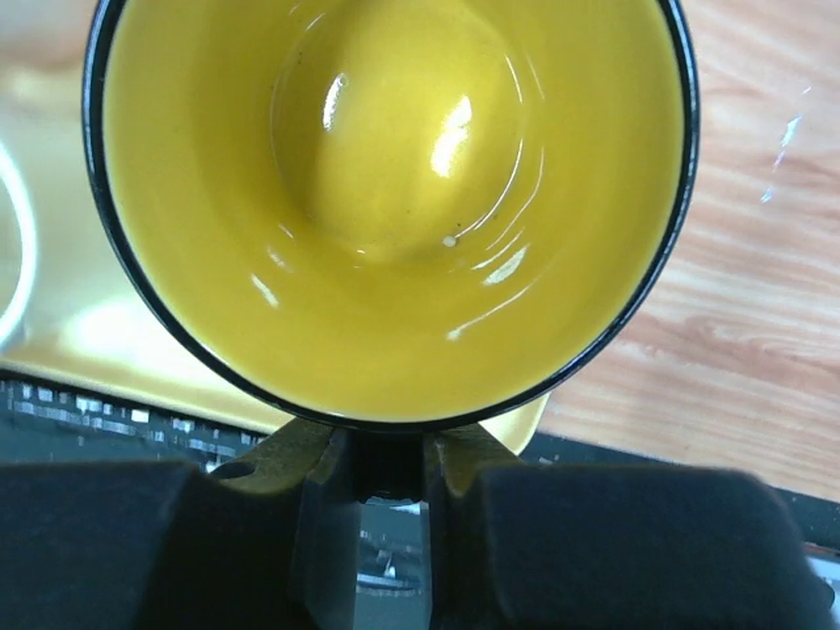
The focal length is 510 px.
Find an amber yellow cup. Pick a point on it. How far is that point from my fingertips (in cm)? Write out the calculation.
Where the fingertips would meet: pixel (394, 379), depth ~ 14.9 cm
Amber yellow cup: pixel (395, 210), depth ~ 14.0 cm
Forward = object depth - fingertip depth = 14.0 - 14.9 = -0.9 cm
Right of the fingertips ~ 0.1 cm
Down from the fingertips ~ -4.7 cm
Total distance = sqrt(forward**2 + right**2 + down**2) = sqrt((-0.9)**2 + 0.1**2 + (-4.7)**2) = 4.8 cm
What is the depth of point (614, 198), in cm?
9.0
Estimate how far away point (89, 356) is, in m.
0.223
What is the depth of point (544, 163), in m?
0.120
